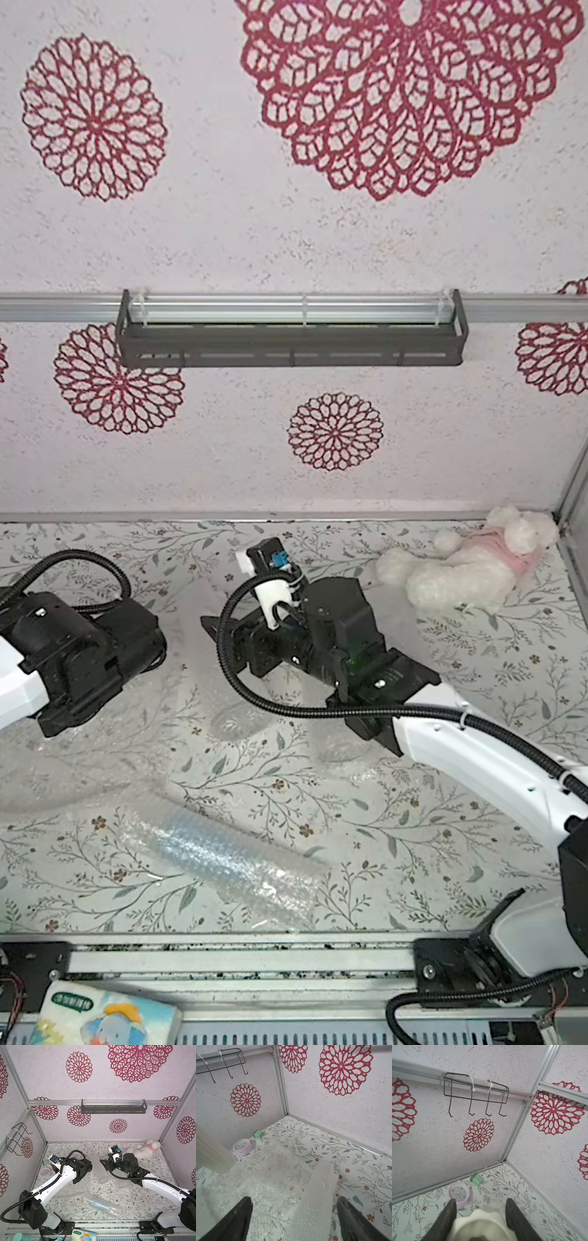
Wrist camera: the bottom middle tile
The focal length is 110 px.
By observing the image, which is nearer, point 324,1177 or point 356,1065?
point 324,1177

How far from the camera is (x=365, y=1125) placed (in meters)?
0.471

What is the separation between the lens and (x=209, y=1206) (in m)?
0.383

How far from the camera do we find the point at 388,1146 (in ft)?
1.469

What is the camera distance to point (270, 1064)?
0.620m

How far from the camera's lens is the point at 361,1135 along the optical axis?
1.657 ft

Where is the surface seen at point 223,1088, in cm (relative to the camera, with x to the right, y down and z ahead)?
(-33.2, -24.2, 51.7)

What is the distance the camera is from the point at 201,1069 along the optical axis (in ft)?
1.428

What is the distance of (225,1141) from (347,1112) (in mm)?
658

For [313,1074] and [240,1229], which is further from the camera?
[313,1074]

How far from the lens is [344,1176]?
395mm

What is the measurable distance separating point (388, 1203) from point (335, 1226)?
0.170 m

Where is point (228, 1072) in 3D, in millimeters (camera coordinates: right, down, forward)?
(-302, -303, 501)

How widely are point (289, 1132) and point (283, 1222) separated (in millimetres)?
408

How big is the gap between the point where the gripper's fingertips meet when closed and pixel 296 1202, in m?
0.290

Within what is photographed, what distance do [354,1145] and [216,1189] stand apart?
23.65 inches

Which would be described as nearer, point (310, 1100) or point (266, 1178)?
point (266, 1178)

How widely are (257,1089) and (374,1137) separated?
2.085 ft

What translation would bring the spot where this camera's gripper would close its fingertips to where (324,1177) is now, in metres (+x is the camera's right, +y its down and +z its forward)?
(0.088, 0.045, 0.224)

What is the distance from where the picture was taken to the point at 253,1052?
0.507m

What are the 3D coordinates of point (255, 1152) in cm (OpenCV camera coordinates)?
(-19.1, 4.2, 54.8)

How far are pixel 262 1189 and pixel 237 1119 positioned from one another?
0.408 m

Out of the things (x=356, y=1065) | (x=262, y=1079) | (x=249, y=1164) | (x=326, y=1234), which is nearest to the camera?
(x=326, y=1234)

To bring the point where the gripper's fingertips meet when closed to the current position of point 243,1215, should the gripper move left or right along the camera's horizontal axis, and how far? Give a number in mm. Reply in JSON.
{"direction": "left", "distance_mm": 38}

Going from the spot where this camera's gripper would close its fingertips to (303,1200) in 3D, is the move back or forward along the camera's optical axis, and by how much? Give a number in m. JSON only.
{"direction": "forward", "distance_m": 0.195}

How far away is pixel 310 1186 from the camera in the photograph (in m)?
0.317

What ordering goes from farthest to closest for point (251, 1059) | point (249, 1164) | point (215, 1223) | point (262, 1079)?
point (262, 1079)
point (251, 1059)
point (249, 1164)
point (215, 1223)
